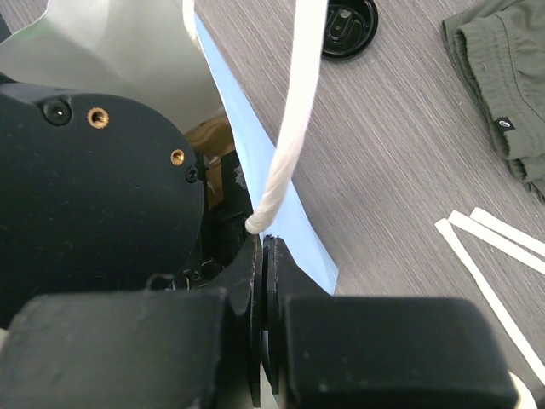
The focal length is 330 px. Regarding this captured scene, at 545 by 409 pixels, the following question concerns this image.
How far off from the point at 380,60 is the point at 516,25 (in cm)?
14.9

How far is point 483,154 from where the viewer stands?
386 mm

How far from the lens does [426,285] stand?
37.7cm

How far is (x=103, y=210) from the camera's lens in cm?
8.5

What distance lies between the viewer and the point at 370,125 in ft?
1.30

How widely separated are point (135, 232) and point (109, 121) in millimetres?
30

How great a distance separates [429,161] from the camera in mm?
389

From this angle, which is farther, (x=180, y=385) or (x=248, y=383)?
(x=248, y=383)

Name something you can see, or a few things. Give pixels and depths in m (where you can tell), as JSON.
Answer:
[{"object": "spare lid", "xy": [345, 25], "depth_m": 0.402}, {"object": "white rope handle", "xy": [294, 111]}]

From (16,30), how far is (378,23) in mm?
473

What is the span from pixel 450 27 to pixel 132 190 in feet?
1.42

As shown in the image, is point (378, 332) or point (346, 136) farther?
point (346, 136)

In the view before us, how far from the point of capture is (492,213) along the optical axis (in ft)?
1.25

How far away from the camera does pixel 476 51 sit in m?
0.36

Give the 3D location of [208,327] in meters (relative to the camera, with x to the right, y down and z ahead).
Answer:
(-0.007, 0.013, 0.034)

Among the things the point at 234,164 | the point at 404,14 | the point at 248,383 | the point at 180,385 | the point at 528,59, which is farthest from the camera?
the point at 404,14

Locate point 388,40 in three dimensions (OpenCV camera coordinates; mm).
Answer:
(141, -201, 406)

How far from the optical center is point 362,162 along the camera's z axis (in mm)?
395
